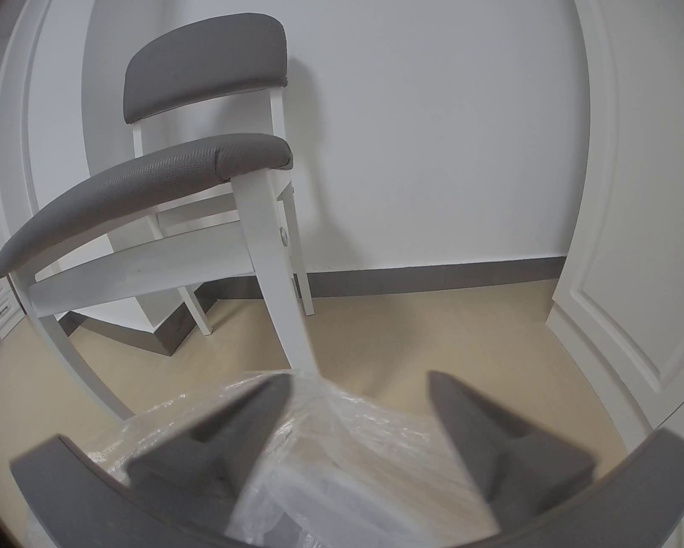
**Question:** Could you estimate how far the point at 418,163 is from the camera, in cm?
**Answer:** 49.4 cm

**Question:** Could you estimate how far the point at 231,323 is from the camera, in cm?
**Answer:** 64.3 cm

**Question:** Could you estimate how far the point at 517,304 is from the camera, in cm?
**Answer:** 54.2 cm

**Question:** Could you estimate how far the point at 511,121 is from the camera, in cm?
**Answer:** 39.3 cm

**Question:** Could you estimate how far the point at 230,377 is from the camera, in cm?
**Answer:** 45.7 cm

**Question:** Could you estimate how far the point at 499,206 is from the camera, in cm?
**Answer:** 51.7 cm

